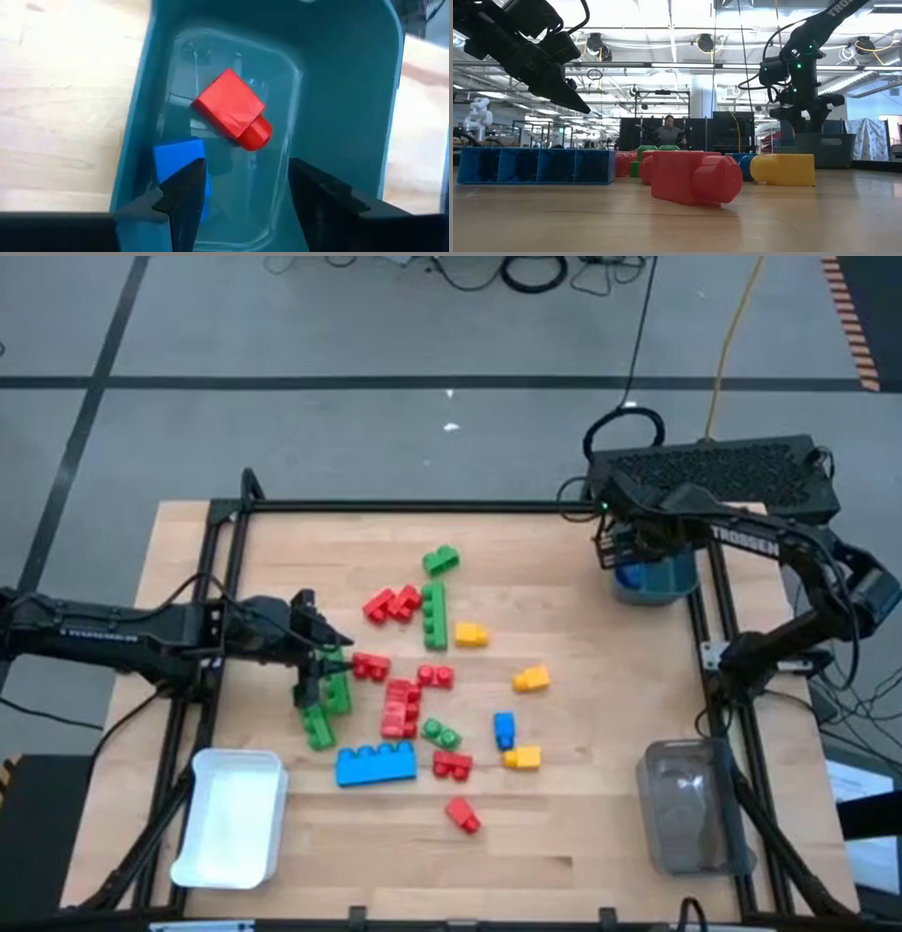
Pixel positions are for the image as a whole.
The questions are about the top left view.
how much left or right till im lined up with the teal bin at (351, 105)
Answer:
right 0.075 m
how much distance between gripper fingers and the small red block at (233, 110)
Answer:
0.051 m
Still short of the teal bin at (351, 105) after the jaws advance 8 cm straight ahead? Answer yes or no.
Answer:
no
